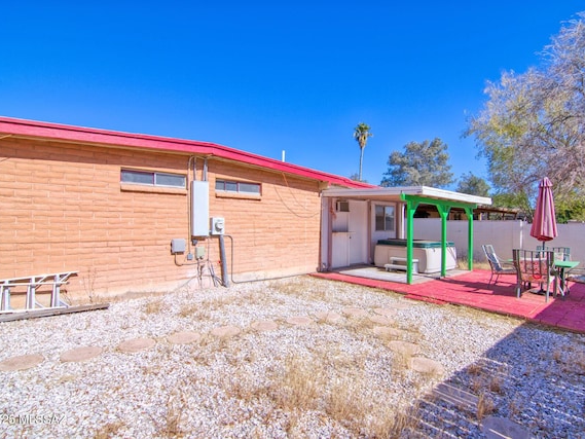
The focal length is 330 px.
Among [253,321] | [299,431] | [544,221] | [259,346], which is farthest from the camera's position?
[544,221]

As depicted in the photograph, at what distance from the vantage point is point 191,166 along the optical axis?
7362 millimetres

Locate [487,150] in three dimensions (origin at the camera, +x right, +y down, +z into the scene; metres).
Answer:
(9.79, -3.45, 16.01)

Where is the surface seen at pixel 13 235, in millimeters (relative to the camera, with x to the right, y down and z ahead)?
(-4502, 267, 5514)

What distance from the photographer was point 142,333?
475 cm

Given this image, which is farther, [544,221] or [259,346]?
[544,221]

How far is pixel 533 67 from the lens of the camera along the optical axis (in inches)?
485

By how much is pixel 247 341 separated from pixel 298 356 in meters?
0.83

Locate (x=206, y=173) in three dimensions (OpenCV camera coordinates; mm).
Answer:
(-1939, -1044, 7498)

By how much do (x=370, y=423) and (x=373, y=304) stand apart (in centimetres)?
393

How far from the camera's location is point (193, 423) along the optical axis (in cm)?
265

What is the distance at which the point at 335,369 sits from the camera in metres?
3.61

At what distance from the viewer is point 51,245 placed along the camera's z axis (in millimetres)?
5830

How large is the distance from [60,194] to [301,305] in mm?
4733

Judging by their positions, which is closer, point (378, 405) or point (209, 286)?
point (378, 405)

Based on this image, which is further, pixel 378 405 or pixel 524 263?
pixel 524 263

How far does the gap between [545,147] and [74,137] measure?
47.0 feet

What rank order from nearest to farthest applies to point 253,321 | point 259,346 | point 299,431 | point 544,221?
1. point 299,431
2. point 259,346
3. point 253,321
4. point 544,221

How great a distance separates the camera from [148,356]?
397cm

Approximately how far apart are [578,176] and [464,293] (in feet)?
22.9

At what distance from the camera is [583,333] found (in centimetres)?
468

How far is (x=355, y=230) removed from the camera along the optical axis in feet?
37.6

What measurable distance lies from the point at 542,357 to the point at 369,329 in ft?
7.13
